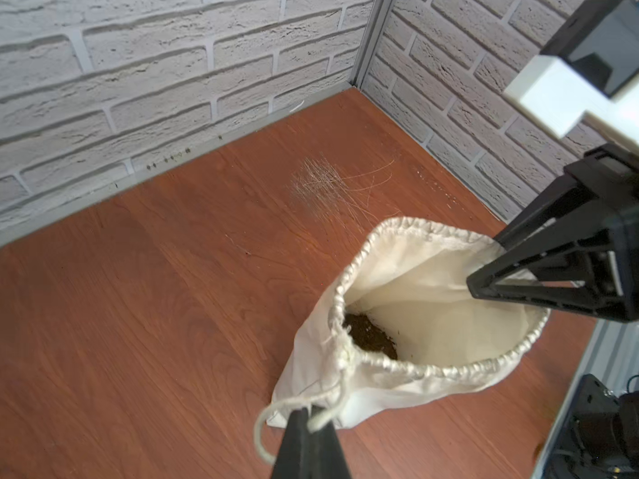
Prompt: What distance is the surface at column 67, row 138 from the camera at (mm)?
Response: Somewhere near 416mm.

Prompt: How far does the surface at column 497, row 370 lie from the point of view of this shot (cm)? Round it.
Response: It's 16cm away.

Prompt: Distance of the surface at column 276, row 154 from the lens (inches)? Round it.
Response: 24in from the camera.

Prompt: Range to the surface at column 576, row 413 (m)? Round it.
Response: About 0.48m.

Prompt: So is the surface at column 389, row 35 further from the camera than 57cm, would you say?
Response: Yep.

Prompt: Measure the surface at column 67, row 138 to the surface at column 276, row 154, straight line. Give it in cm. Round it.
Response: My estimate is 33cm.

